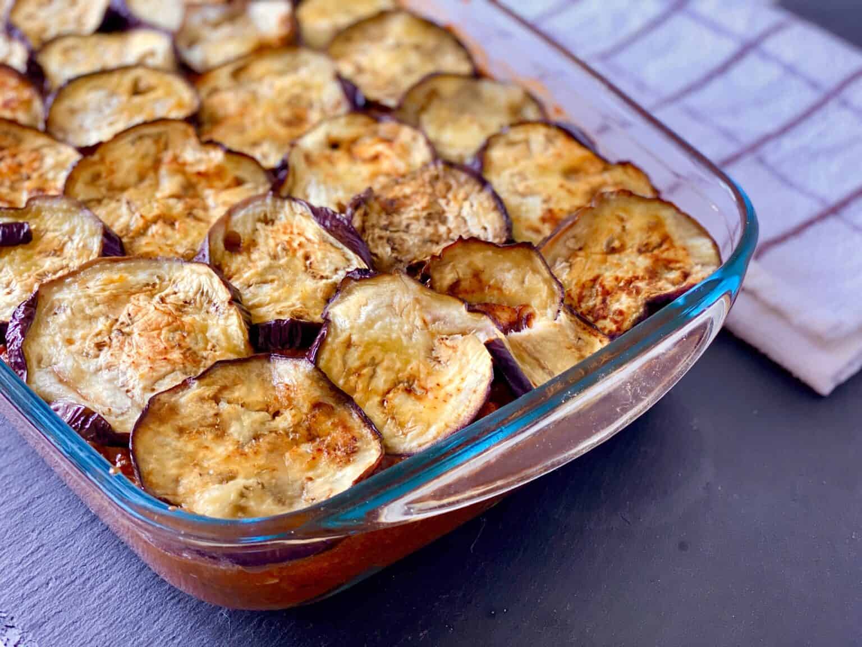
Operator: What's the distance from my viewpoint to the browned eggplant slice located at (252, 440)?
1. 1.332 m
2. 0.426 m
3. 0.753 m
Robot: 2
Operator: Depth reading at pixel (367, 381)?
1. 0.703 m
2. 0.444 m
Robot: 2
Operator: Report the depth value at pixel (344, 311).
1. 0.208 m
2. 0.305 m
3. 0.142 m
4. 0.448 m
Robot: 4
